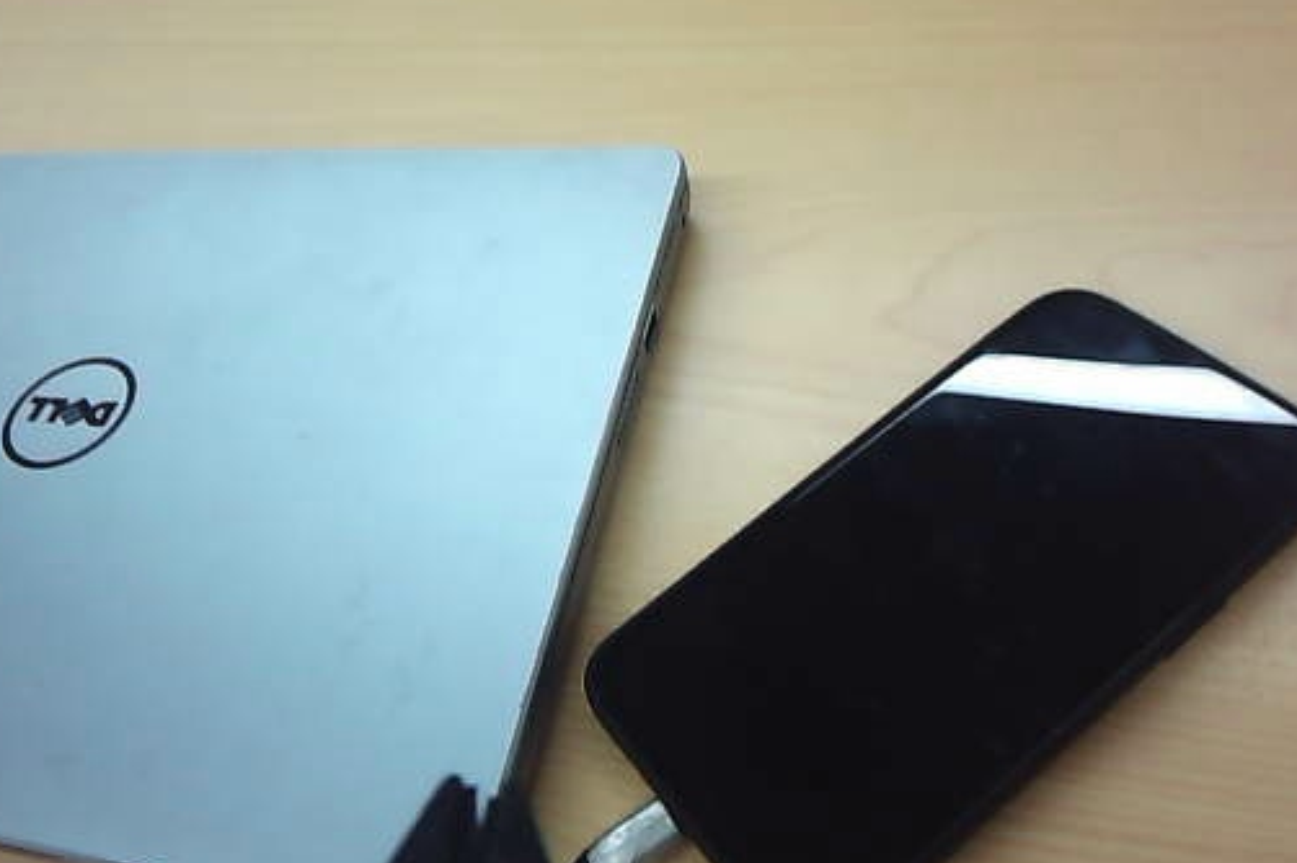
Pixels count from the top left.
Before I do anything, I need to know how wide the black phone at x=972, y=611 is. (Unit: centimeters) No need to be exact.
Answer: about 8 centimeters
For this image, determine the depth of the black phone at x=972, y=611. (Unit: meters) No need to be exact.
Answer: about 0.25 meters
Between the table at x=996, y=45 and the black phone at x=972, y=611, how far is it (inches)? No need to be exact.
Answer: about 9 inches
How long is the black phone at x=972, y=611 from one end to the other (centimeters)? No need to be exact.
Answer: about 16 centimeters
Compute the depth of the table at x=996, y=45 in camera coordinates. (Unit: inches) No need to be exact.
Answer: about 15 inches
